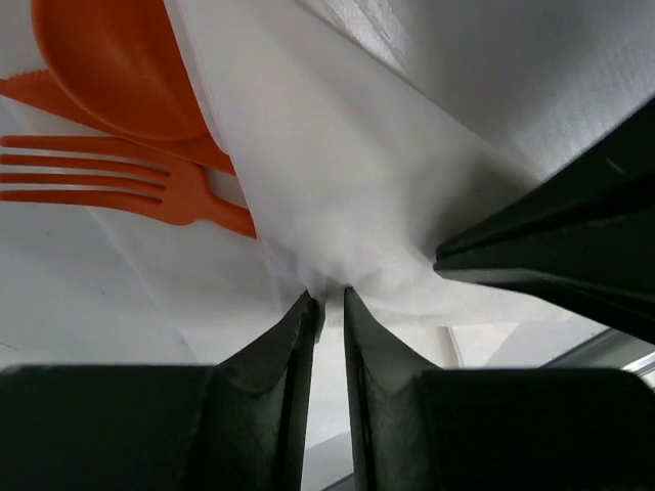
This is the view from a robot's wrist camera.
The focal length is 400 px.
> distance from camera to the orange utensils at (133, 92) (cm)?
9.0
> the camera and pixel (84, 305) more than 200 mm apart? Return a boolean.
false
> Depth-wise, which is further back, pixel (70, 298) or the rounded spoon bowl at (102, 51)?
pixel (70, 298)
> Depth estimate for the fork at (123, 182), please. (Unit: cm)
10.4
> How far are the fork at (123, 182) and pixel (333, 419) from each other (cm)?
15.3
